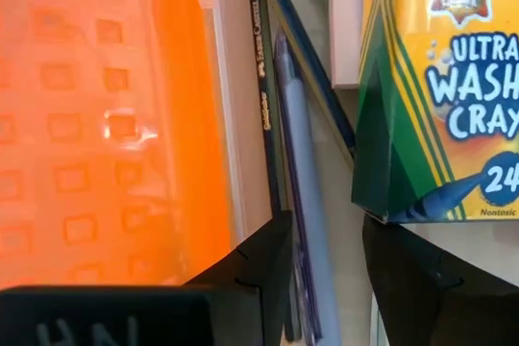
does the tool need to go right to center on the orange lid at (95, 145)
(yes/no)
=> No
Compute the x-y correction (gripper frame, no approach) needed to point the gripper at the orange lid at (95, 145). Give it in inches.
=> It's 3.4 in left and 1.0 in up in the gripper's frame.
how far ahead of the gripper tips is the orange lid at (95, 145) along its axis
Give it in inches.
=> The orange lid at (95, 145): 0.7 in.
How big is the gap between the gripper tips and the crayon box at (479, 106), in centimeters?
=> I estimate 6.0 cm.
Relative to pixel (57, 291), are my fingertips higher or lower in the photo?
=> In the photo, the fingertips appear higher than pixel (57, 291).
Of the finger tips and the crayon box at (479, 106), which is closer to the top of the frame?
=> The crayon box at (479, 106) is closer to the top edge than the finger tips.
